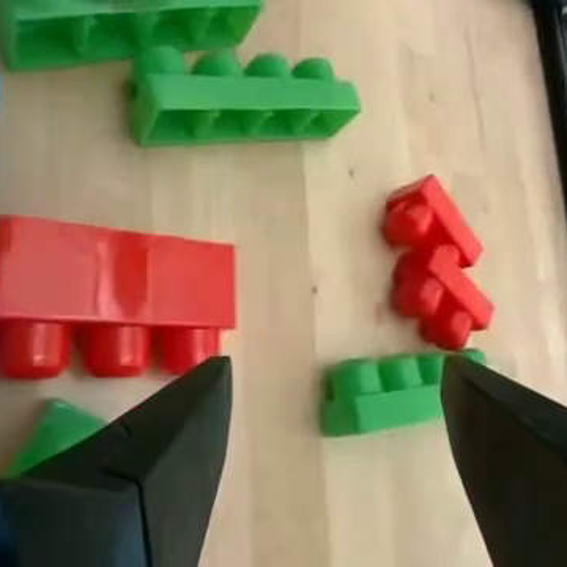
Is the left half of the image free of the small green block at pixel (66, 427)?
no

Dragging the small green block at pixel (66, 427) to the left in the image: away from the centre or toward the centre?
away from the centre

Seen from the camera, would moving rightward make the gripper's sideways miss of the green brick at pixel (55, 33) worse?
yes

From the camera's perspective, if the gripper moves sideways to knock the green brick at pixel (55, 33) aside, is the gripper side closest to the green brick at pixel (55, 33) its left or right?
left

